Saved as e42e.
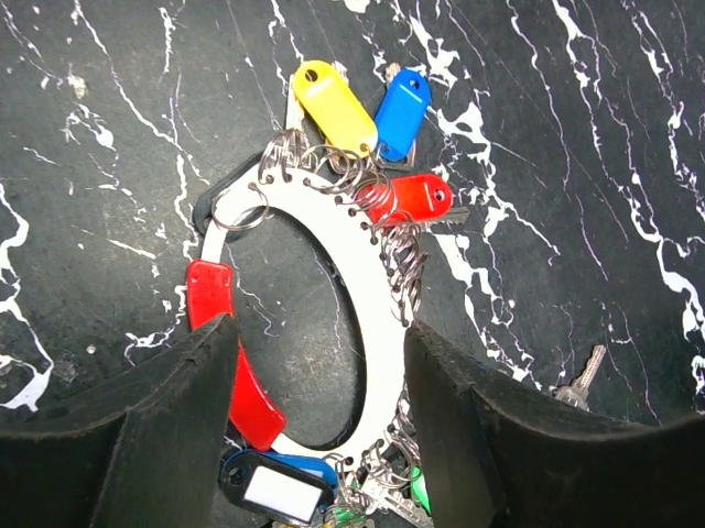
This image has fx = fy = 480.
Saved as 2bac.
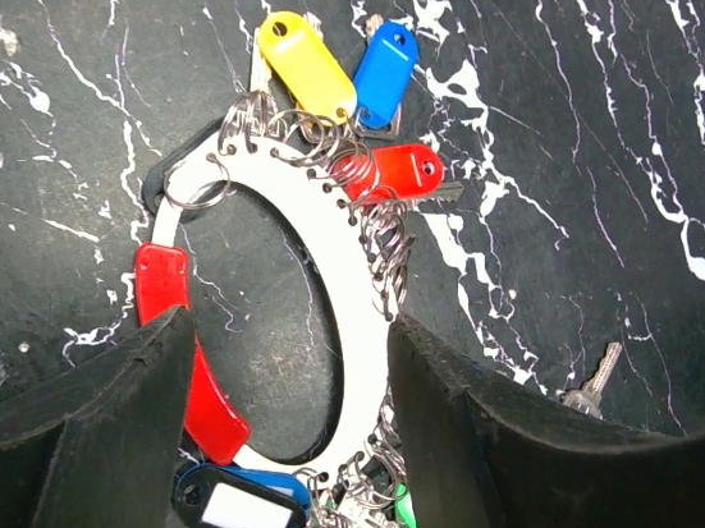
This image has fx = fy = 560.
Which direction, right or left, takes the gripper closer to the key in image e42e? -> Right
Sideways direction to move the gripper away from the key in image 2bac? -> Left
